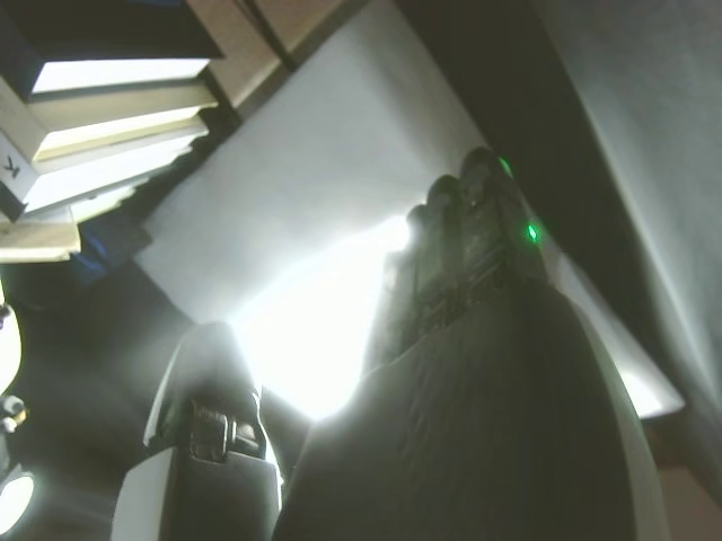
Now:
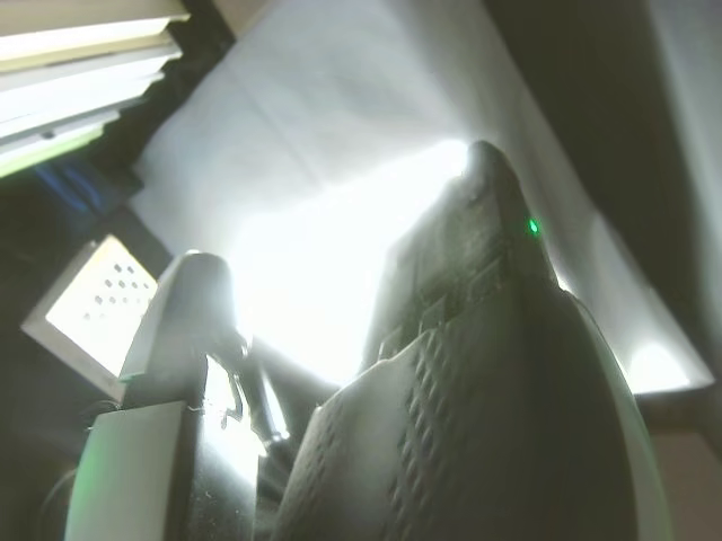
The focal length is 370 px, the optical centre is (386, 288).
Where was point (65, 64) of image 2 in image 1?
[122, 143]
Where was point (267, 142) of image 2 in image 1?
[273, 201]
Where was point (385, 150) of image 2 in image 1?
[376, 206]
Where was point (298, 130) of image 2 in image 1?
[300, 190]
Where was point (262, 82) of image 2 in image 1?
[269, 152]
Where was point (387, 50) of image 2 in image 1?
[376, 127]
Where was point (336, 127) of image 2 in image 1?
[334, 188]
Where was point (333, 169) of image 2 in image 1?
[331, 222]
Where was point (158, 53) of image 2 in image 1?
[189, 132]
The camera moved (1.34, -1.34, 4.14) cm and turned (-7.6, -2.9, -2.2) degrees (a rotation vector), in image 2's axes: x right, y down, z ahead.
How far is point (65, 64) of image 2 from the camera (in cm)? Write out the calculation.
Match in image 1: (122, 143)
Lens distortion: too large to triangulate
Depth ≈ 18.7 cm
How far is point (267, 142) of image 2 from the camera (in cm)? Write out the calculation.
Match in image 1: (273, 201)
Lens distortion: small
With the camera's turn undone = (273, 201) rotated by (7.6, 2.9, 2.2) degrees = (293, 145)
Disparity in x = 293 - 267 = 26 px
Pixels from centre = 293 - 386 = -93 px
Depth = (focal length * move right - pixels from centre * move ahead) / disparity = (370 * 1.34 - (-93) * 4.14) / 26 = (495.8 - (-385.02)) / 26 = 880.82 / 26 = 33.9 cm
